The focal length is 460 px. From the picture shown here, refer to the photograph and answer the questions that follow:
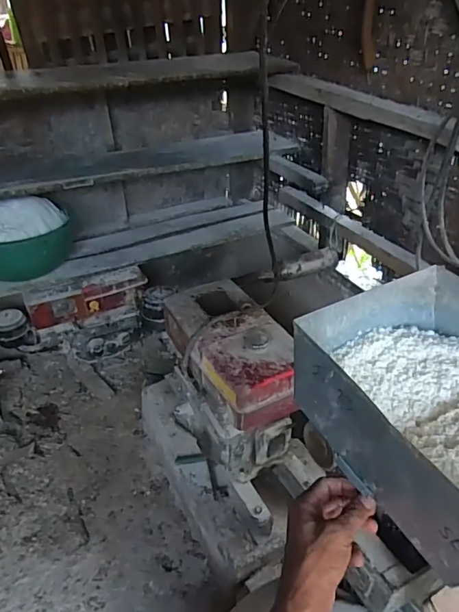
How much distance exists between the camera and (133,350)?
6.839 ft

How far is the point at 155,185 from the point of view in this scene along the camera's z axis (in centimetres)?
212.6

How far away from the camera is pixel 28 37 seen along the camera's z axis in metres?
1.691

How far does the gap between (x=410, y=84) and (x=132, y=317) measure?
1.306m

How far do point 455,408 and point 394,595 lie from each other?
0.224 metres

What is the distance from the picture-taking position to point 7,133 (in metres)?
1.775

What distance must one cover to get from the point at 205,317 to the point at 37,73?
3.370ft

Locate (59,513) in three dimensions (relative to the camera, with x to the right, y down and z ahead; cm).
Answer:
(-56.5, 68.8, 152.6)

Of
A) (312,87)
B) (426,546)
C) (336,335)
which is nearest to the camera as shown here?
(426,546)

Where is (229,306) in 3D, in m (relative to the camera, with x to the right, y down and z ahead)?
(0.001, 0.001, 1.230)

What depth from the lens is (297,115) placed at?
1783mm

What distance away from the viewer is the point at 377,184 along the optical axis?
150.4 centimetres

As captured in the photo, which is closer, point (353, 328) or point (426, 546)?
point (426, 546)

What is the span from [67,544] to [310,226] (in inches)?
60.32

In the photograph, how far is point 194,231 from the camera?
195.6 centimetres

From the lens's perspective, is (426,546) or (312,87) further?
(312,87)

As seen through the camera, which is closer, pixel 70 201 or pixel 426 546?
pixel 426 546

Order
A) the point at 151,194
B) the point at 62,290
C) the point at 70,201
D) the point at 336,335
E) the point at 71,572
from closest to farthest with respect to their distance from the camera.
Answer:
the point at 336,335 < the point at 71,572 < the point at 62,290 < the point at 70,201 < the point at 151,194

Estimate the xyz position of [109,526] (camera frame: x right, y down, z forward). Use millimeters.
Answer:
(-388, 711, 1485)

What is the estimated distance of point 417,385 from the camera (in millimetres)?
486

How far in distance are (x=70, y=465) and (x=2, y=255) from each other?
2.580 feet

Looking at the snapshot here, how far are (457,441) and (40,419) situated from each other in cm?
178.5

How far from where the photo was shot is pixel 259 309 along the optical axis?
1251 millimetres
